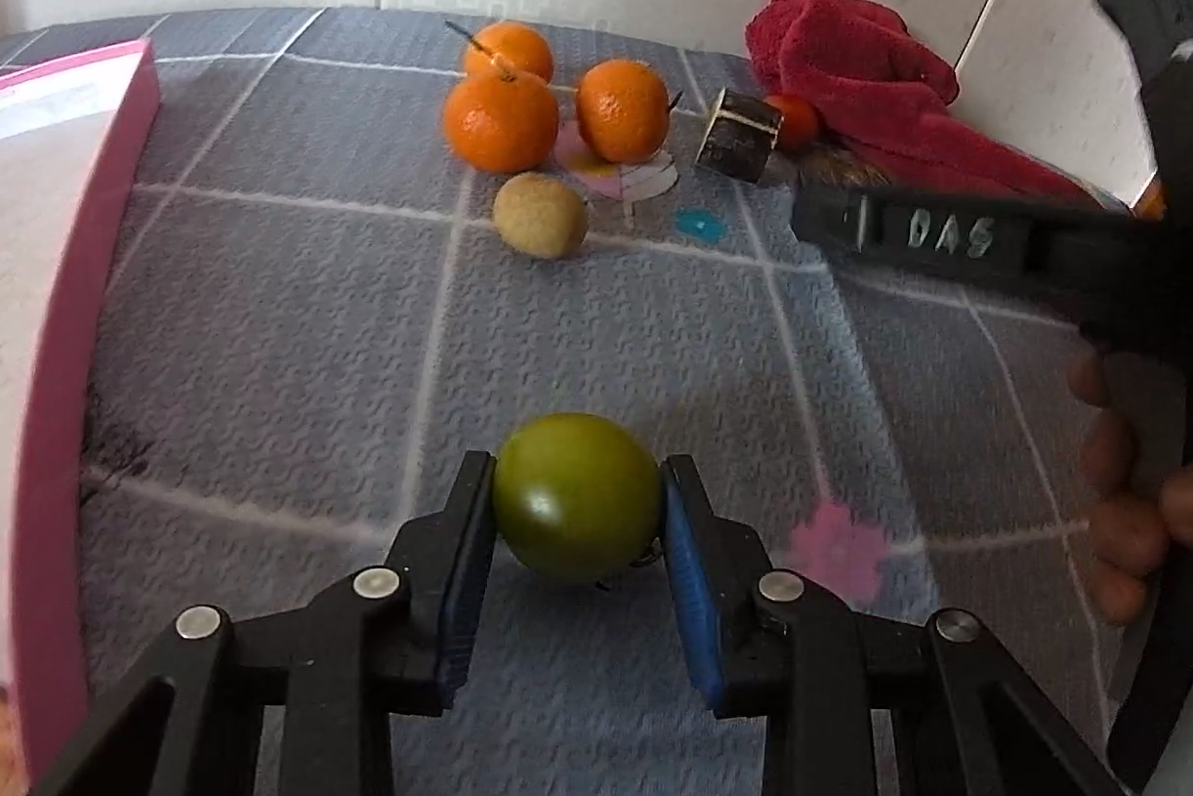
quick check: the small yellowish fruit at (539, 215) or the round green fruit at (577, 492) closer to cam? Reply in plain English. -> Looking at the small yellowish fruit at (539, 215) and the round green fruit at (577, 492), what sits nearer the lens is the round green fruit.
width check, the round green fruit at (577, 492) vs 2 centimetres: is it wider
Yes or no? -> Yes.
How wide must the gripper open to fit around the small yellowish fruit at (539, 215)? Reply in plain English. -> The span of the small yellowish fruit at (539, 215) from edge to edge is 2.9 centimetres.
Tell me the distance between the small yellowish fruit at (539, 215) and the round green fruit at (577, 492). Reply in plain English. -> The small yellowish fruit at (539, 215) and the round green fruit at (577, 492) are 9.2 centimetres apart.
